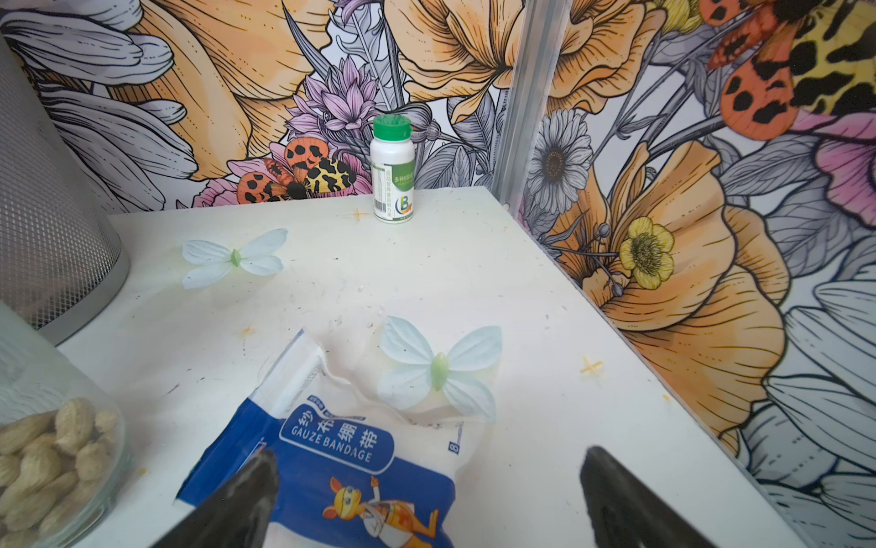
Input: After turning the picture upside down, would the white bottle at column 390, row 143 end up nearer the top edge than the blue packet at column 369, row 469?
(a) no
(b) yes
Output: a
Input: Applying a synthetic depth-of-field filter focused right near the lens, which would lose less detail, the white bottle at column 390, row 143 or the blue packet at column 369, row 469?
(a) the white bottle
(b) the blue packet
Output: b
